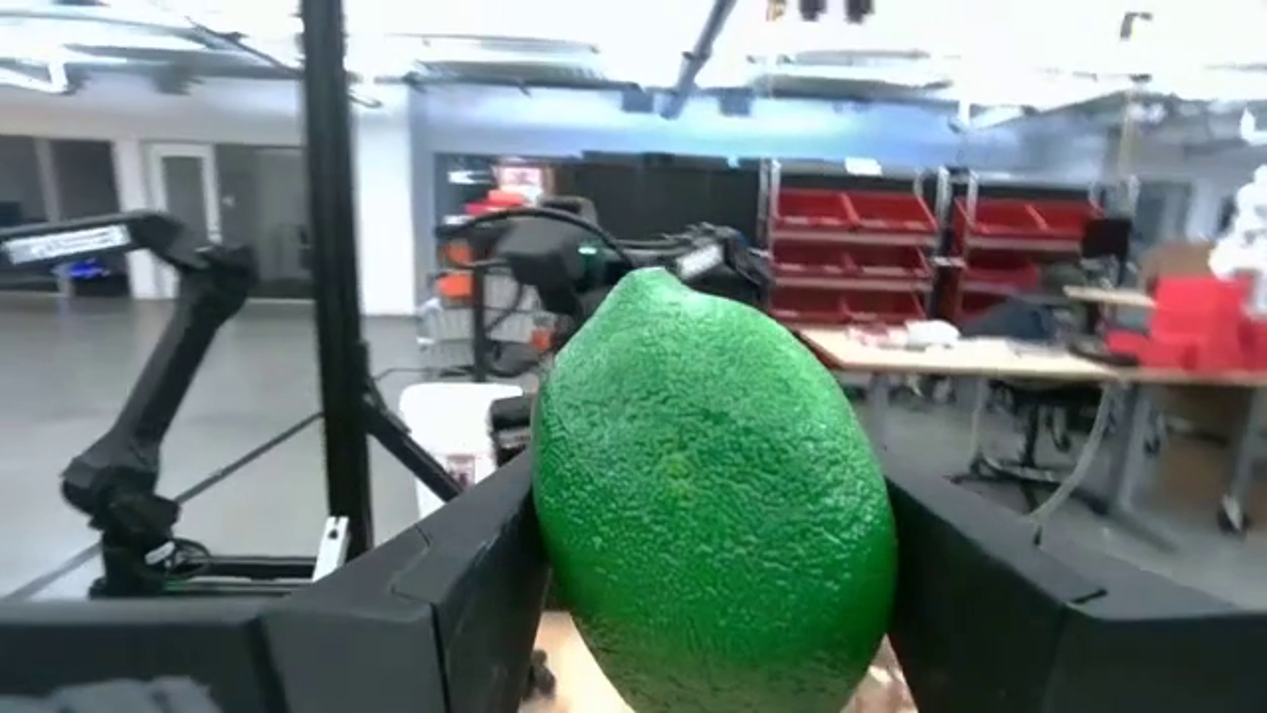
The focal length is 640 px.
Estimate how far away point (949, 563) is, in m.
0.075
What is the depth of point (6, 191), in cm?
474.3
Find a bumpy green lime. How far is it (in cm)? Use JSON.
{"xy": [713, 486], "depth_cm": 7.6}
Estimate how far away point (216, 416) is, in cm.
350.4
